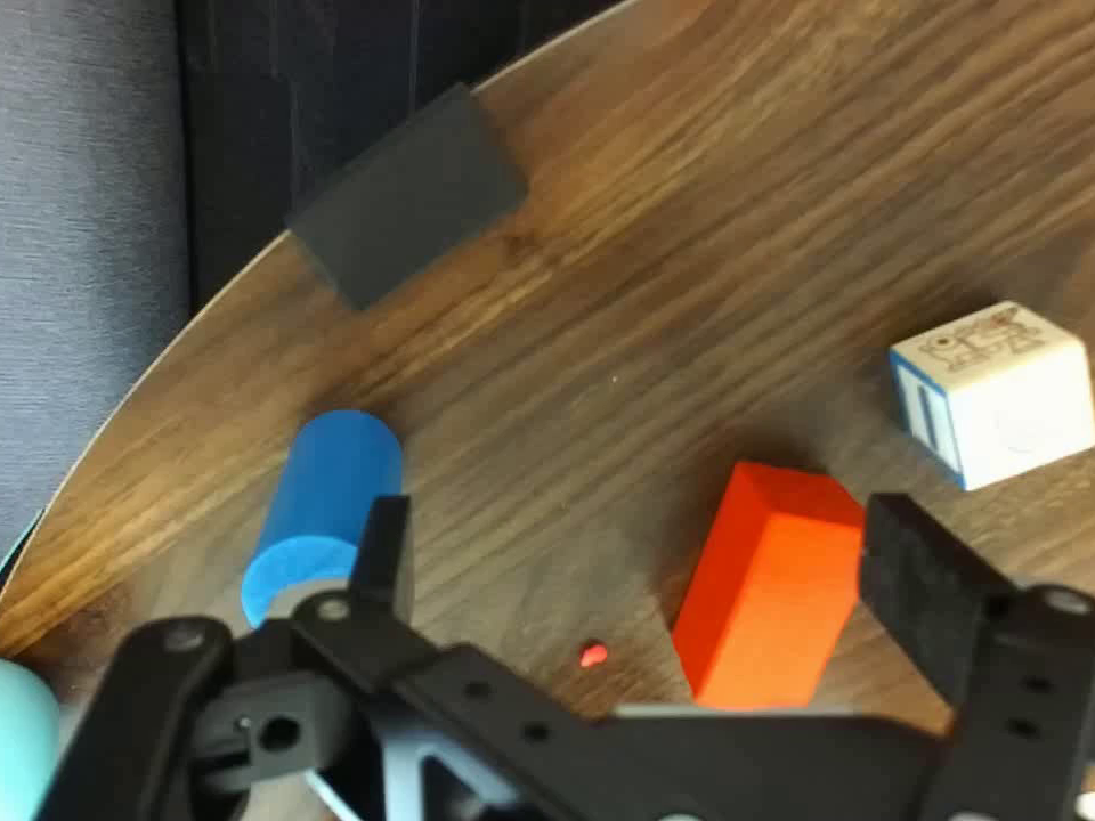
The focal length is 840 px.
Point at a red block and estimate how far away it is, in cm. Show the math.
Position in the image: (771, 586)
Edge pixels: (696, 564), (846, 623)
Size in pixels = √((846 - 696)² + (623 - 564)²) = 161 px
Actual size ≈ 4.0 cm
Distance = focal length × actual size / size in pixels = 840 × 4.0 / 161 = 20.9 cm
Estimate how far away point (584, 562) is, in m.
0.234
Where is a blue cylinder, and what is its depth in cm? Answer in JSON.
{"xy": [332, 492], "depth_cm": 18.1}
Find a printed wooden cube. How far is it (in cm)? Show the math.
Position in the image: (999, 393)
Edge pixels: (968, 315), (1025, 472)
Size in pixels = √((1025 - 968)² + (472 - 315)²) = 167 px
Actual size ≈ 3.9 cm
Distance = focal length × actual size / size in pixels = 840 × 3.9 / 167 = 19.6 cm
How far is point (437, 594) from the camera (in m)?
0.237
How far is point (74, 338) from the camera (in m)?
0.563
